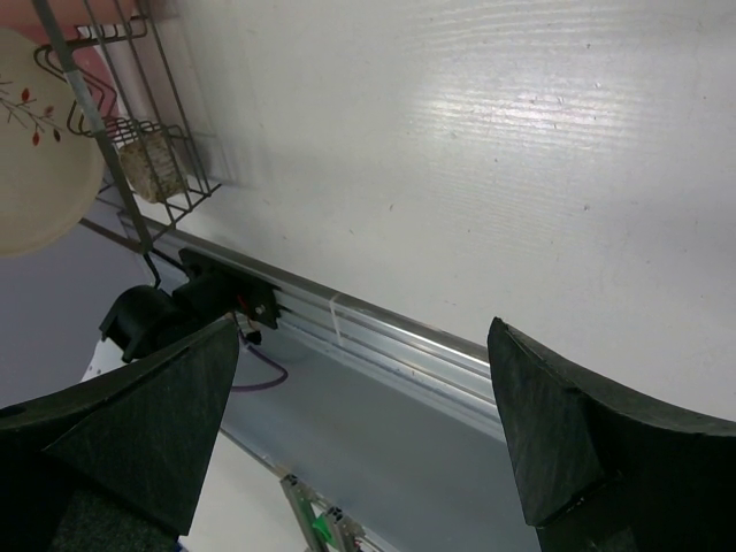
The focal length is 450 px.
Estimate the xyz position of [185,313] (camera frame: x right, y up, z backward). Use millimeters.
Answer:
(-225, -47, -530)

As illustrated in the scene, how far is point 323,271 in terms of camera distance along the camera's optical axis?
0.459m

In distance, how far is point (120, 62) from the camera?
19.57 inches

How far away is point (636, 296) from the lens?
0.264 metres

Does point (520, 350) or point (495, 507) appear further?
point (495, 507)

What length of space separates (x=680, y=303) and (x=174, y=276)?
0.695 m

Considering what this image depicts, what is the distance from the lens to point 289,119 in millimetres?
376

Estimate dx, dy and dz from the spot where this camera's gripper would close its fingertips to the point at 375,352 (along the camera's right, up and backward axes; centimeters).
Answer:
(0.4, -6.3, -32.0)

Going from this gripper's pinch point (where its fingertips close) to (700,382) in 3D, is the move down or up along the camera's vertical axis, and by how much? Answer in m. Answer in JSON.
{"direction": "down", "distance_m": 0.046}

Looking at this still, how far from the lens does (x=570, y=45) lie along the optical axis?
0.221m

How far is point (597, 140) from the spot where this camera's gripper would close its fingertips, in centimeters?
17.3

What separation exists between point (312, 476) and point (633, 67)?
0.806 m

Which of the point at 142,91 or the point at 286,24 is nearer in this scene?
the point at 286,24

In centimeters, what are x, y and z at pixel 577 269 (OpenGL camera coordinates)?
(12.5, 0.2, -28.0)

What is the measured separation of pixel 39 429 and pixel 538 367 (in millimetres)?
92

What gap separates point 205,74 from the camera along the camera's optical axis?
416 mm

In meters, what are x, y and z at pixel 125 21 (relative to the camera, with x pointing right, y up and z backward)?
(-0.226, 0.228, -0.402)

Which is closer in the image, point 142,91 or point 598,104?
point 598,104

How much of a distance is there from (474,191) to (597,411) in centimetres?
23.8

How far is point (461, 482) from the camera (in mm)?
496

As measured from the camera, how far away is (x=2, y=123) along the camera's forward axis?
43.0cm

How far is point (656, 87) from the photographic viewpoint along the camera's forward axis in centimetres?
20.7

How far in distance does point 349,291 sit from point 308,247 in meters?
0.060

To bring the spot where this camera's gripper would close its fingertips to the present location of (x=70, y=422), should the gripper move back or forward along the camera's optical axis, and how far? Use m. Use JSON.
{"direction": "back", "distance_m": 0.079}

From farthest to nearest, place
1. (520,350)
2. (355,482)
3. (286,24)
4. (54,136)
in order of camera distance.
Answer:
(355,482), (54,136), (286,24), (520,350)

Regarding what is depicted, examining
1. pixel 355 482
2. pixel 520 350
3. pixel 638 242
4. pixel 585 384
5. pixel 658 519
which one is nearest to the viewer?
pixel 658 519

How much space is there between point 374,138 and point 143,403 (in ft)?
0.897
